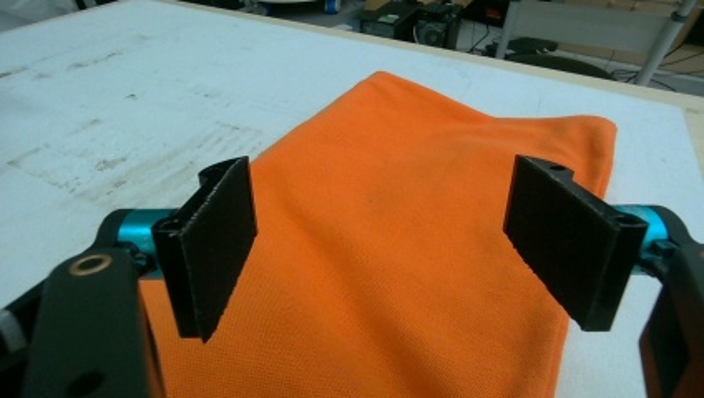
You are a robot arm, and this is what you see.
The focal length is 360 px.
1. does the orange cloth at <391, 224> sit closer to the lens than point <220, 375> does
No.
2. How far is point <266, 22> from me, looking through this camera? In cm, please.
53.1cm.
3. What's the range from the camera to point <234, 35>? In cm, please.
48.8cm.
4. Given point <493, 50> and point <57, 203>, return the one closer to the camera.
Point <57, 203>.
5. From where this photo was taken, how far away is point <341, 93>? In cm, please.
36.7cm.
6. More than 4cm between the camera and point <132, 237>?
Yes.
